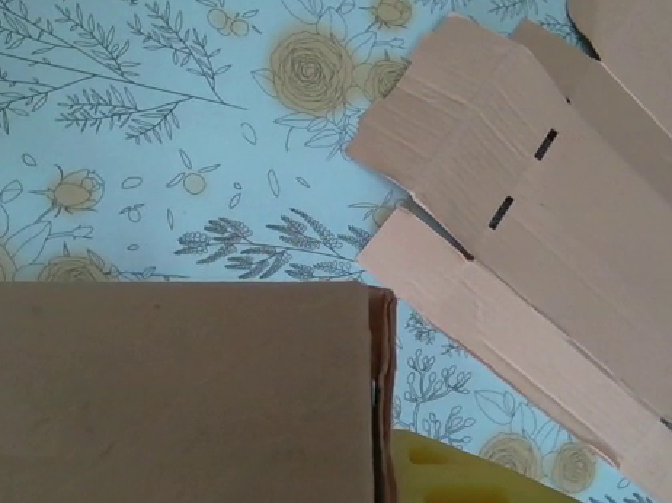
**Question:** teleop check: sideways distance from claw to the cardboard near (594,188)? (Unit: m) Tell me briefly.
**Answer:** Maybe 0.126 metres to the right.

**Question:** How much does the wrist need to advance for the fingertips to be even with the cardboard near (594,188)? (Unit: m) Tell me briefly.
**Answer:** 0.214 metres forward.

